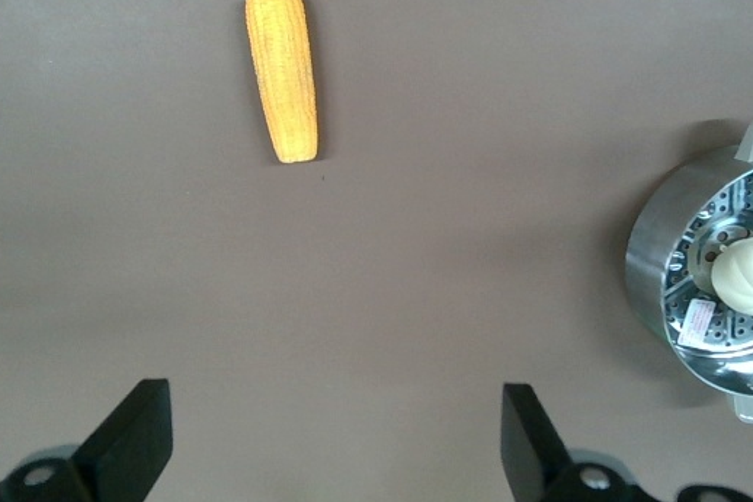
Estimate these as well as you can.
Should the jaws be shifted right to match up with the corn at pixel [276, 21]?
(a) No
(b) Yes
a
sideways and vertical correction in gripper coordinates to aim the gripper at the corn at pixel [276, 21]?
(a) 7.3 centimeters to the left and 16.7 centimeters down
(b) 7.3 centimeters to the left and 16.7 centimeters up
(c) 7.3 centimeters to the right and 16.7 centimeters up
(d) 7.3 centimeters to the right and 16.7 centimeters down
b
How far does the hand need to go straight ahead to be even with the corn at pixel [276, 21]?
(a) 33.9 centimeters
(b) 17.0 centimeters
a
